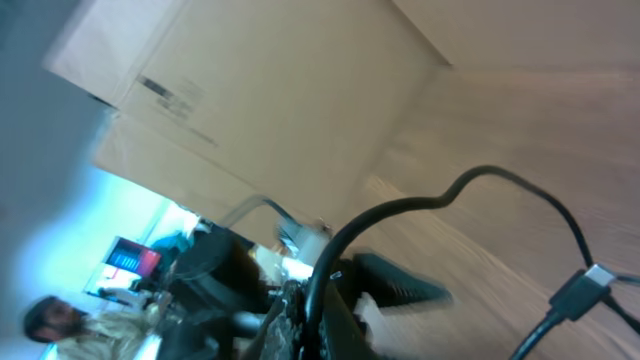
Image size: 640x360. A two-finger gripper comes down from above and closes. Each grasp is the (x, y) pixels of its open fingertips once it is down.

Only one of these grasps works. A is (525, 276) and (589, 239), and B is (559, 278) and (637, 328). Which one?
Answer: B

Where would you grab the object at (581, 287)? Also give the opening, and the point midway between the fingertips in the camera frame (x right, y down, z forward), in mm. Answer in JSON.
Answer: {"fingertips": [[551, 315], [628, 277]], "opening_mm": 71, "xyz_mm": [251, 111, 298]}

